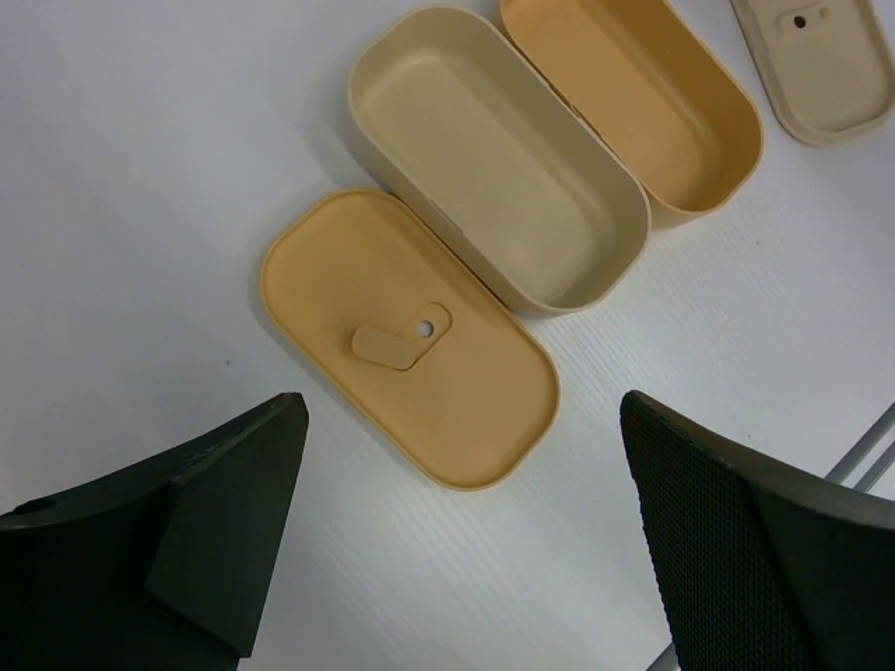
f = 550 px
Question: What's the end-to-end length of the tan lid near (361, 287) (cm)?
Answer: It comes to about 18.7cm.

Question: Please work out how wide the tan lid near (361, 287) is. (Unit: cm)
Answer: The tan lid near (361, 287): about 10.1cm.

Question: Can you tell how far the tan lid near (361, 287) is from the camera (cm)?
Answer: Somewhere near 31.1cm.

